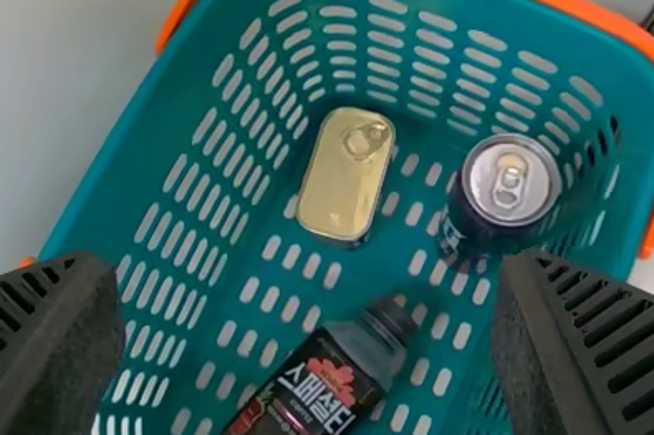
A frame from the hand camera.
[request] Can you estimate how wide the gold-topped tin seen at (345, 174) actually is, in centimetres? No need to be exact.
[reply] 6 centimetres
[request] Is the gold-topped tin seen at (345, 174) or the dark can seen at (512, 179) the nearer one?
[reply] The dark can
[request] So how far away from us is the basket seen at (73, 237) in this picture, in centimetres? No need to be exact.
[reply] 32 centimetres
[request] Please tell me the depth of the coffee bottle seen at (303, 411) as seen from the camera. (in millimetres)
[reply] 413 millimetres
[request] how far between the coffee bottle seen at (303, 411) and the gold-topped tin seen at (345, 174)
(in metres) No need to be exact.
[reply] 0.17 metres
